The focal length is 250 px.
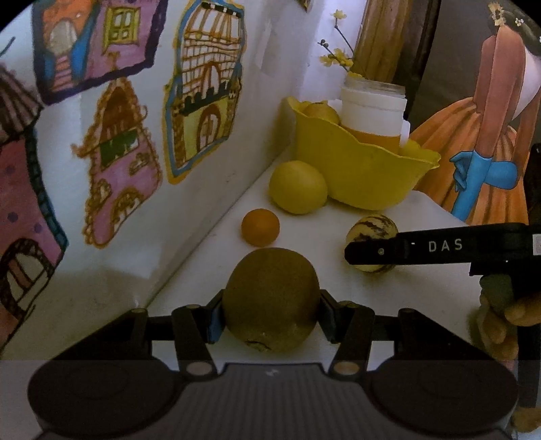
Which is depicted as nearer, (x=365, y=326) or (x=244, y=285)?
(x=365, y=326)

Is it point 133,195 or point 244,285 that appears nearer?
point 133,195

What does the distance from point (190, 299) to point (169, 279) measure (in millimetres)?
23

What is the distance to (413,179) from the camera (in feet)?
0.84

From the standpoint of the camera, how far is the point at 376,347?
16.0 centimetres

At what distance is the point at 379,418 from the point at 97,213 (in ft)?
0.34

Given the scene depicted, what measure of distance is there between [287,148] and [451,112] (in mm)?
468

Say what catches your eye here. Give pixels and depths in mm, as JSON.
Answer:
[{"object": "kiwi", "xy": [271, 298], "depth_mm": 114}, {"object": "lemon", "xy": [298, 186], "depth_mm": 241}]

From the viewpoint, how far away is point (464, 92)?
1.358 feet

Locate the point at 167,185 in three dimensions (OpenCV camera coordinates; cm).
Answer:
(-5.2, -2.4, 11.5)

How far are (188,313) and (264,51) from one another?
20.1 centimetres

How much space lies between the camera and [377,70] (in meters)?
0.32

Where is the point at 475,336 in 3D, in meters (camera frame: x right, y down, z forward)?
(0.208, 0.105, 0.178)

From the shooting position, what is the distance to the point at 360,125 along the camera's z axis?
0.834 feet

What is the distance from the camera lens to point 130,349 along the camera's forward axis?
0.06 meters

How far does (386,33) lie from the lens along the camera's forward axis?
0.27 meters

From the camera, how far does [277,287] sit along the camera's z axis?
11.6 cm

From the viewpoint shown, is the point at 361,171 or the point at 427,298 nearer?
the point at 427,298
